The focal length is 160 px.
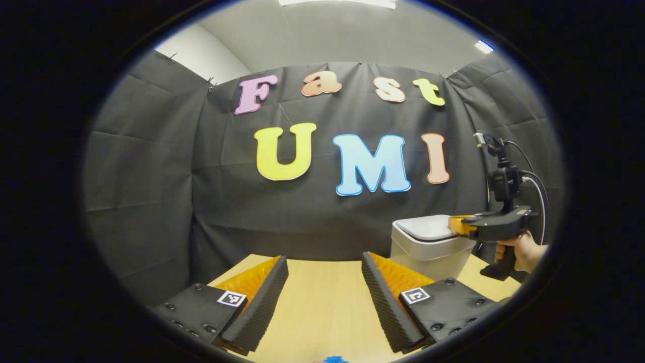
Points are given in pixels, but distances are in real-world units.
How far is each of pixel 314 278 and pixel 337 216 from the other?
14.48 inches

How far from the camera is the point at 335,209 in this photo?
2.662 ft

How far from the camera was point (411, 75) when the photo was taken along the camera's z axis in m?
0.852

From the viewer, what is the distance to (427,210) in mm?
768

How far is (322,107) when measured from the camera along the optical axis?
2.832 ft

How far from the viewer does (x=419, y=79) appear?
845mm

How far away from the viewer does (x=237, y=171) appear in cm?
86.5

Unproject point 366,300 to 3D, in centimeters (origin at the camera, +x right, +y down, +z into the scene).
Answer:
(15.8, 45.5, 41.3)

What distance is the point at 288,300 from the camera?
42.8 centimetres

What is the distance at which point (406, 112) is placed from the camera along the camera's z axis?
830mm

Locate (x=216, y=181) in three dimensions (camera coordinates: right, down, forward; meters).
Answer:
(-0.657, -0.029, 0.869)

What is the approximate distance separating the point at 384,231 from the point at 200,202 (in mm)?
1168

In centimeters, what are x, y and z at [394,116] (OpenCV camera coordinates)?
(45.7, -48.4, 83.8)

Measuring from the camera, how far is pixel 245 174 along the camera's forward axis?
86.2 cm

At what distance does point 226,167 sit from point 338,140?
0.695 metres

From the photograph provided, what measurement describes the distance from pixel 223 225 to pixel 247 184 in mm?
357

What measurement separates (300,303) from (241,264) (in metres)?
0.452

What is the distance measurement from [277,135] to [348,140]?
0.398m
